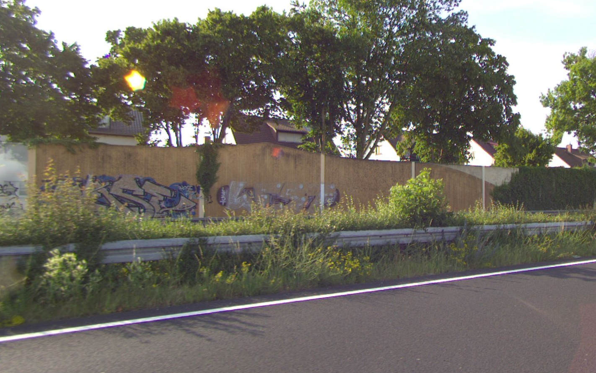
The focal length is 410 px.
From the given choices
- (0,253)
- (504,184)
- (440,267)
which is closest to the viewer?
(0,253)

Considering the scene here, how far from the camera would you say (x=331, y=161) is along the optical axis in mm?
21512

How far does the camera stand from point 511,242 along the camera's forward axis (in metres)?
9.32

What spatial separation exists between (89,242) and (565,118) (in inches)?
2056

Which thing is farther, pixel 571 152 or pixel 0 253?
pixel 571 152

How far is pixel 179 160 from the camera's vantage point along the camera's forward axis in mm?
18413

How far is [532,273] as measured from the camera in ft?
22.1

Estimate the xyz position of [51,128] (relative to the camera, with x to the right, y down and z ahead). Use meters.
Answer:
(-10.40, -2.38, 18.76)

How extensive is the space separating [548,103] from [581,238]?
42.2 metres

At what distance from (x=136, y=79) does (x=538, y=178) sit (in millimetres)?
26804

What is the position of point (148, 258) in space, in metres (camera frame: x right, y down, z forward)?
(-2.18, 1.02, 6.35)

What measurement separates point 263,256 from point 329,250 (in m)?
1.21

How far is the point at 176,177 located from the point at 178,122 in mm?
4872

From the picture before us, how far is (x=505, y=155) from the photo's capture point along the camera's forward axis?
1349 inches

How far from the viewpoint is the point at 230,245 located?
22.2 ft

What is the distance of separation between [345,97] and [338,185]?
21.9ft

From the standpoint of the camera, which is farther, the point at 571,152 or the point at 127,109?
the point at 571,152

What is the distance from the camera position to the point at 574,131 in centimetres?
4831

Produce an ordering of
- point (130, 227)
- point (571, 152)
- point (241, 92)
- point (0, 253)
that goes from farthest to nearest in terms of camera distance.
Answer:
1. point (571, 152)
2. point (241, 92)
3. point (130, 227)
4. point (0, 253)

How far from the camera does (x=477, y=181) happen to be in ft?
85.5

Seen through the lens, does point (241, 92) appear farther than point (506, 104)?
No

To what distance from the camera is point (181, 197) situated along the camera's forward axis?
60.5 feet

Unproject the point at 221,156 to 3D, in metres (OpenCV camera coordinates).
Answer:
(-3.42, -1.30, 19.15)
